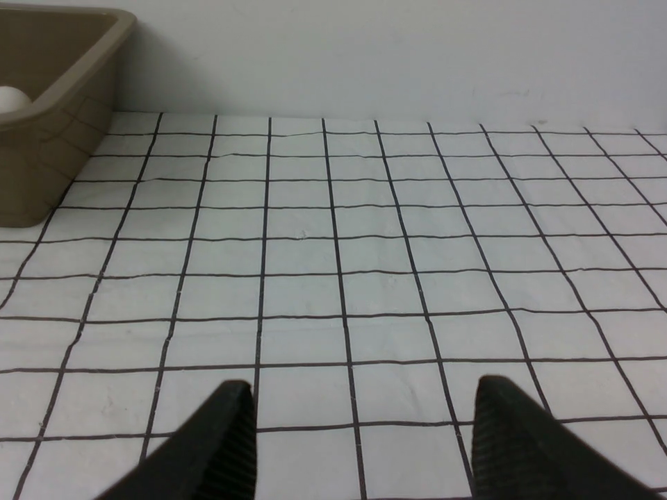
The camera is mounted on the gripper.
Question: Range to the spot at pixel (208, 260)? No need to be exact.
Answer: Measured from the camera, the spot at pixel (208, 260) is 16 inches away.

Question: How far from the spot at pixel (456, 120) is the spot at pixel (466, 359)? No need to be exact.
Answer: In the real scene, the spot at pixel (466, 359) and the spot at pixel (456, 120) are separated by 12 inches, point to point.

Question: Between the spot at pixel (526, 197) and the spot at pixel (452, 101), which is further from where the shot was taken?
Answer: Measured from the camera, the farther of the spot at pixel (452, 101) and the spot at pixel (526, 197) is the spot at pixel (452, 101).

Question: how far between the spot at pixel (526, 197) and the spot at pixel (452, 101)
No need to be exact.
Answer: Measured in 3D, the distance from the spot at pixel (526, 197) to the spot at pixel (452, 101) is 5 inches.

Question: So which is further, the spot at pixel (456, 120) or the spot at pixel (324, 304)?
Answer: Between the spot at pixel (456, 120) and the spot at pixel (324, 304), the greater distance from the camera belongs to the spot at pixel (456, 120).

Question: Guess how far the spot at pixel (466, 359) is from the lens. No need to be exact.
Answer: The camera is separated from the spot at pixel (466, 359) by 13 inches.

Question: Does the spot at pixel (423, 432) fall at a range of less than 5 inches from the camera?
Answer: No.

